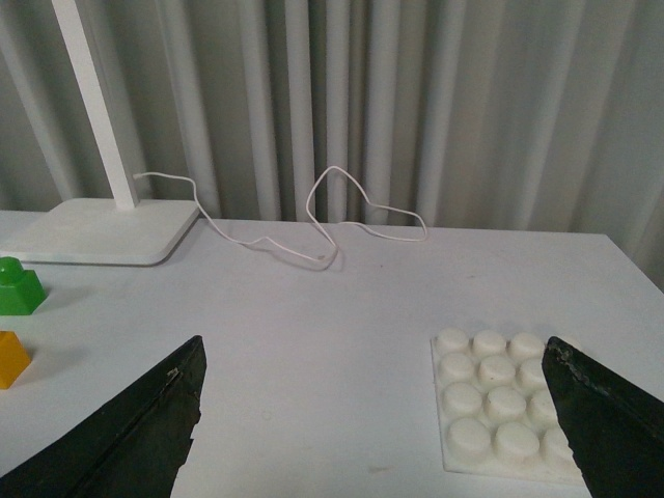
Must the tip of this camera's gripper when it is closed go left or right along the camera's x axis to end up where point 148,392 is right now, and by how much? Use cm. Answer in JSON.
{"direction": "left", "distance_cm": 4.2}

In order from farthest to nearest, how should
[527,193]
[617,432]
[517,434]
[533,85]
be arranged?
[527,193] → [533,85] → [517,434] → [617,432]

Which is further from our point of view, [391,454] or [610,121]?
[610,121]

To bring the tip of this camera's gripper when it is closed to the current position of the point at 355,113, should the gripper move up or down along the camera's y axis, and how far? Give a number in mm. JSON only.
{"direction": "up", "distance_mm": 211}

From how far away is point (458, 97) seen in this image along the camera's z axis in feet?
1.74

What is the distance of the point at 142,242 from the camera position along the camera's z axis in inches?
20.69

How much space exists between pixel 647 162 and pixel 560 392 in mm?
577

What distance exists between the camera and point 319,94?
21.51 inches

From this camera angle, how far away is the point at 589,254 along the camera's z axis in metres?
0.53

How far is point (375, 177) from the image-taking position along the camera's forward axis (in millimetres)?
578

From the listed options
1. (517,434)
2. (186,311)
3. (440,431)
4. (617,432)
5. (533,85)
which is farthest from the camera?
(533,85)

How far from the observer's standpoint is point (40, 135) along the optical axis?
2.002 ft

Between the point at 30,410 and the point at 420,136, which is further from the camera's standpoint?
the point at 420,136

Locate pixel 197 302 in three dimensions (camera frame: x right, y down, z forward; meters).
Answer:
(-0.145, 0.052, 0.444)

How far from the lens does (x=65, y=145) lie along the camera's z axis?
63.2 centimetres

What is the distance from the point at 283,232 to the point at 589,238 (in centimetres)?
42.3

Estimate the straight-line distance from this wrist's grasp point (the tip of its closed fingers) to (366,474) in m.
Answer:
0.22

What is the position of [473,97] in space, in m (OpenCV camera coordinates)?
(0.182, -0.203, 0.531)

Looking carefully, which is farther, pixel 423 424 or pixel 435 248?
pixel 435 248

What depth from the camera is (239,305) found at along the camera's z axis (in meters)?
0.44

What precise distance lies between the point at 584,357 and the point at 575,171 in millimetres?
583

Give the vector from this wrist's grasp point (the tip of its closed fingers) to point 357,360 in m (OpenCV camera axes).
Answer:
(0.015, 0.074, 0.273)

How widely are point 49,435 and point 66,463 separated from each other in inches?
12.51

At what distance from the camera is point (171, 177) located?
633 mm

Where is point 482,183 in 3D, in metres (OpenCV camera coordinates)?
(0.219, -0.103, 0.599)

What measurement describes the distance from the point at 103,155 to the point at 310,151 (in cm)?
28.2

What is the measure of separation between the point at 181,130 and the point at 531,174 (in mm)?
493
